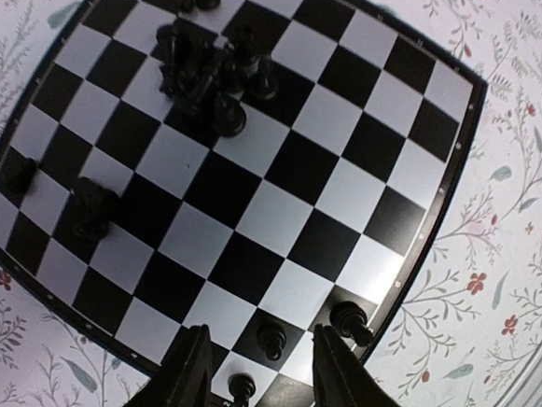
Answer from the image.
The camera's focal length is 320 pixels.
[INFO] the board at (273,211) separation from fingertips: 3.3in
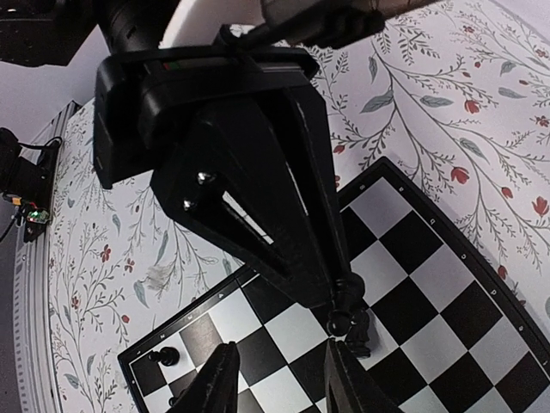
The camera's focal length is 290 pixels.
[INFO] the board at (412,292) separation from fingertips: 4.3in
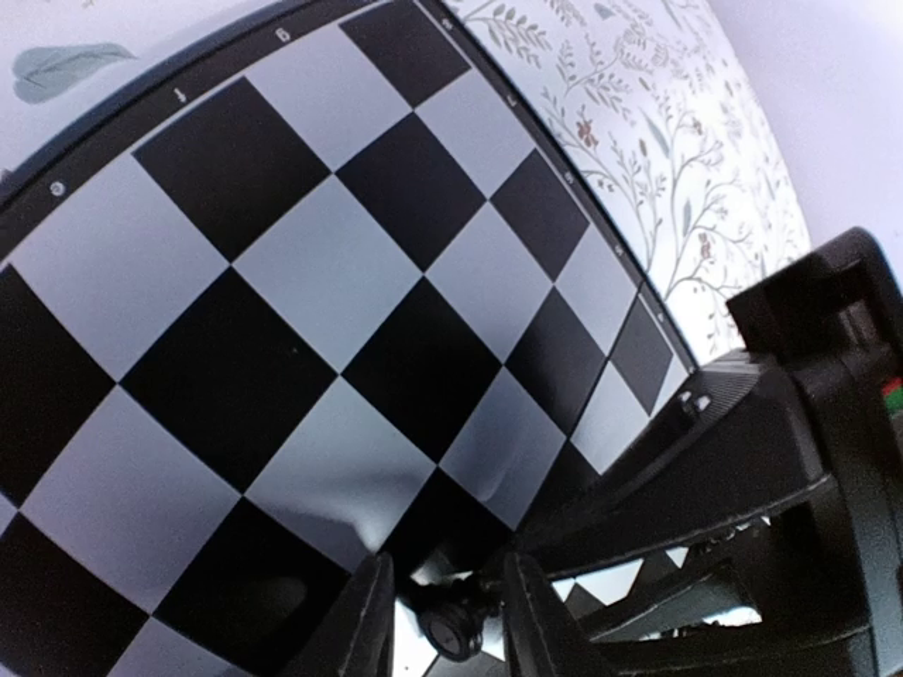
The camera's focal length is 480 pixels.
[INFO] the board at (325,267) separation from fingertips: 2.8in
